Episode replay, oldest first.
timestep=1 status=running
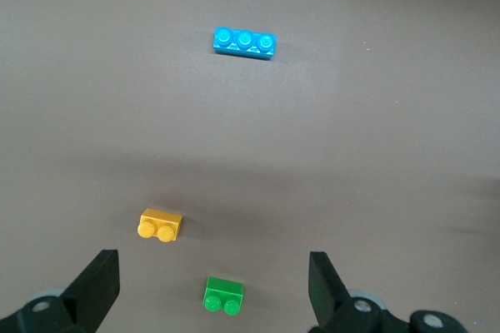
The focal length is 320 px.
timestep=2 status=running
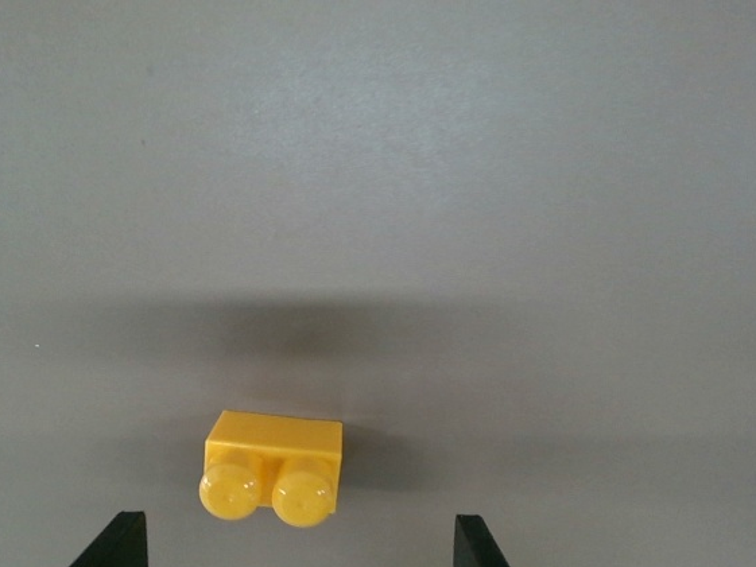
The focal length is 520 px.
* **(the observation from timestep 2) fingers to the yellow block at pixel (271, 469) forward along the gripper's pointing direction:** 7.0cm
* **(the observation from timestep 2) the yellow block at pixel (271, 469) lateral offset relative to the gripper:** 1.9cm left
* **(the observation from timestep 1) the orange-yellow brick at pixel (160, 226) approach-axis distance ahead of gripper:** 34.5cm
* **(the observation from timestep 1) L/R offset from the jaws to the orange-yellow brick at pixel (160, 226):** 11.1cm left
